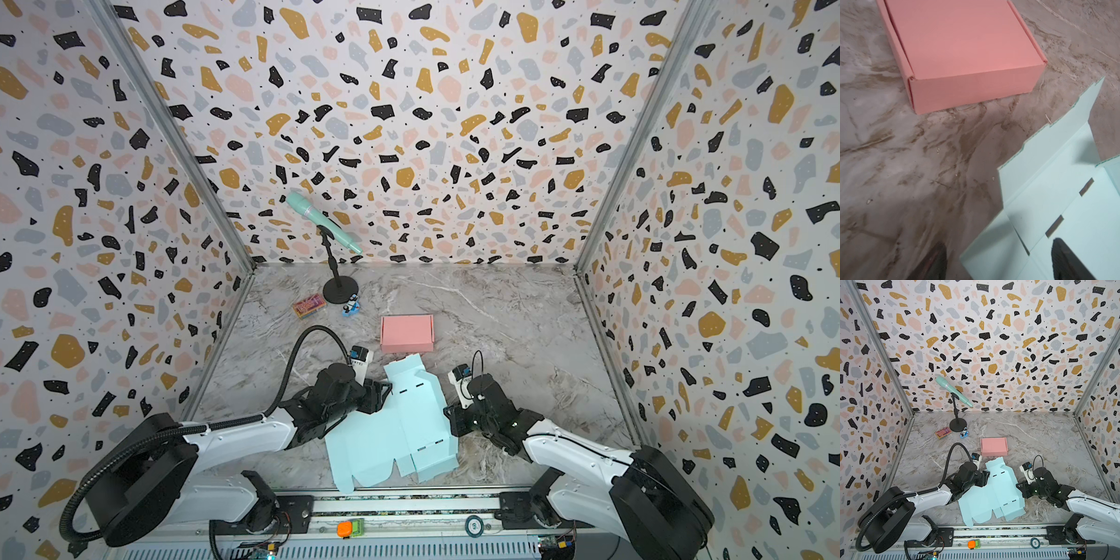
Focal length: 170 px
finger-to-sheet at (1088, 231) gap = 96 mm
